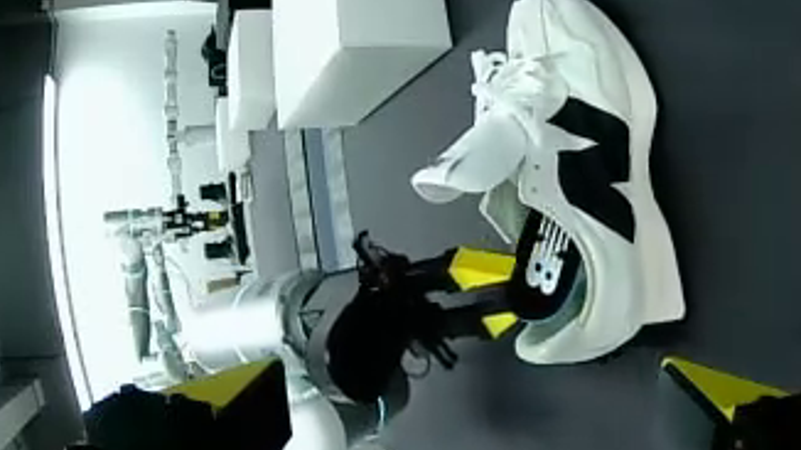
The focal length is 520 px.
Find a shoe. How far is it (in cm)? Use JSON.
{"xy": [554, 153], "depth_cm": 34.0}
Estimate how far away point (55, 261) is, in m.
3.502
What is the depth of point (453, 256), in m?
0.362
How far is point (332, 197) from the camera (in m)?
1.087
